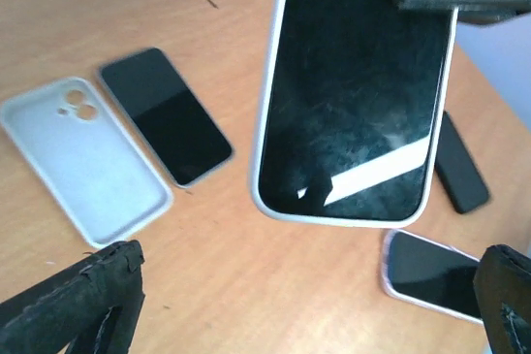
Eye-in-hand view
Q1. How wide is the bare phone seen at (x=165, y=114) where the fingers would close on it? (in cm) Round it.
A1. roughly 7 centimeters

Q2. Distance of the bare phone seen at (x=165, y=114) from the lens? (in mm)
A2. 375 millimeters.

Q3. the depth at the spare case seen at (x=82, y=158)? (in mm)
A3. The camera is 327 millimeters from the spare case seen at (x=82, y=158).

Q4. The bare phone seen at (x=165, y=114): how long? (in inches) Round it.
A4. I'd put the bare phone seen at (x=165, y=114) at 6 inches.

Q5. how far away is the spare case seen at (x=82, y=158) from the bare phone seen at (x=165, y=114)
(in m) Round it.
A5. Straight line: 0.08 meters.

